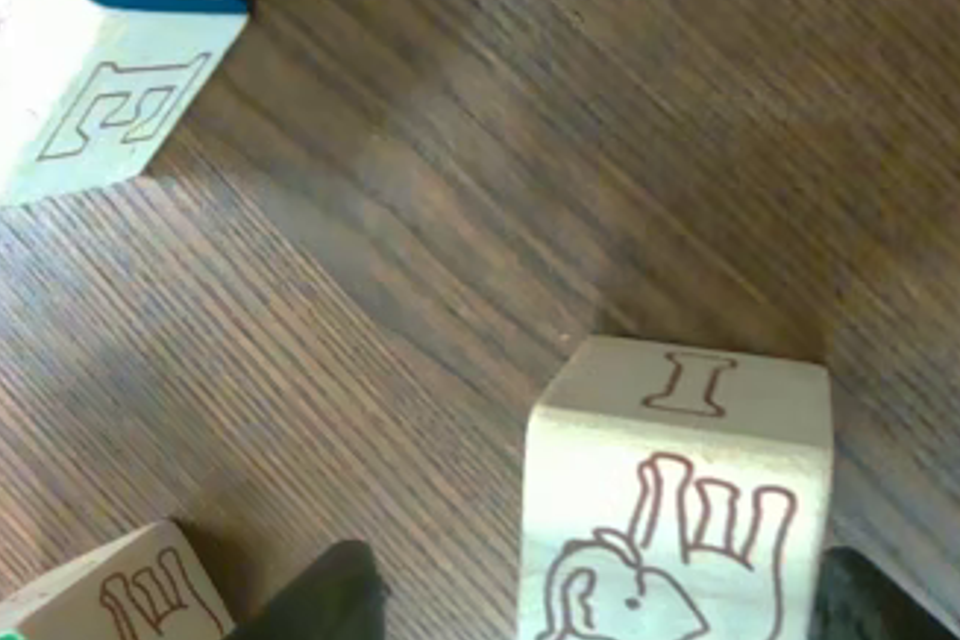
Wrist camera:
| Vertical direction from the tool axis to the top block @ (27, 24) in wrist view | Up |
